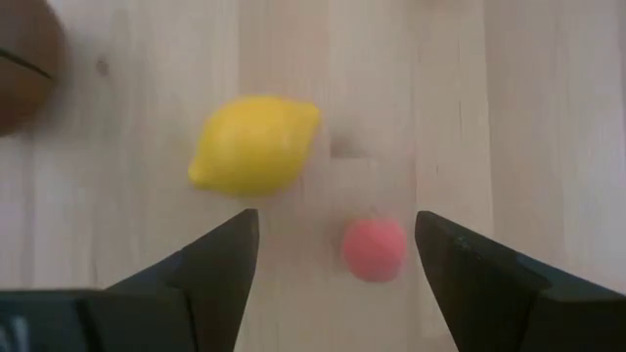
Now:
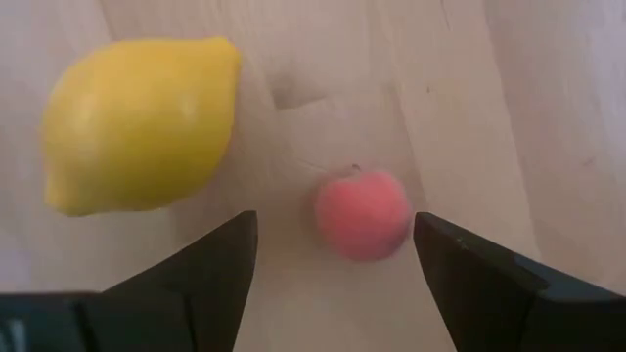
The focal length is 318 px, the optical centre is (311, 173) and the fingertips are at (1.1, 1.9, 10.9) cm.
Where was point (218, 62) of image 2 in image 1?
[306, 118]
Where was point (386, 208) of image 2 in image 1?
[394, 245]
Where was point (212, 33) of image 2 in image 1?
[304, 99]
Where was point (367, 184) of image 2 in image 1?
[382, 225]
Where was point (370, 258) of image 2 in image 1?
[375, 279]
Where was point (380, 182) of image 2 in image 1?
[390, 224]
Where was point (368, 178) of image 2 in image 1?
[382, 219]
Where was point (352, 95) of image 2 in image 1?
[385, 160]
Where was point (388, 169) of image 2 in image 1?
[397, 217]
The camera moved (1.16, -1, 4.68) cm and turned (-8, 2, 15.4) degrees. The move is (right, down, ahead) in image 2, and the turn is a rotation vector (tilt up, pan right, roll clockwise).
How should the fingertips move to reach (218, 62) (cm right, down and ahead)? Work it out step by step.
Same point in image 1: (306, 118)
Lens distortion: small
With the camera's turn undone = (306, 118) rotated by (8, -2, -15.4) degrees = (274, 76)
Disparity in x = 274 - 218 = 56 px
Pixels from centre = 274 - 311 = -37 px
Depth = (focal length * move right - pixels from centre * move ahead) / disparity = (318 * 1.16 - (-37) * 4.68) / 56 = (368.88 - (-173.16)) / 56 = 542.04 / 56 = 9.7 cm
Right of the camera = (x - centre x) * depth / focal length = (218 - 311) * 9.7 / 318 = -2.8 cm
Down from the camera = (y - centre y) * depth / focal length = (62 - 173) * 9.7 / 318 = -3.4 cm
Offset = (right, down, depth) - fingertips = (-2.8, -3.4, 9.7) - (1.1, 1.9, 10.9) = (-3.9, -5.3, -1.2) cm
If I closed now, would that point be between the fingertips? no
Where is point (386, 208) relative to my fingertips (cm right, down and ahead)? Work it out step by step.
Same point in image 1: (394, 245)
Lens distortion: small
With the camera's turn undone = (394, 245) rotated by (8, -2, -15.4) degrees = (391, 177)
Disparity in y = 177 - 208 = -31 px
Pixels from centre = 177 - 173 = 4 px
Depth = (focal length * move down - pixels from centre * move ahead) / disparity = (318 * (-1) - 4 * 4.68) / (-31) = (-318 - 18.72) / (-31) = -336.72 / (-31) = 10.9 cm
Right of the camera = (x - centre x) * depth / focal length = (386 - 311) * 10.9 / 318 = 2.6 cm
Down from the camera = (y - centre y) * depth / focal length = (208 - 173) * 10.9 / 318 = 1.2 cm
Offset = (right, down, depth) - fingertips = (2.6, 1.2, 10.9) - (1.1, 1.9, 10.9) = (1.5, -0.7, 0.0) cm
If I closed now, would that point be between the fingertips? yes
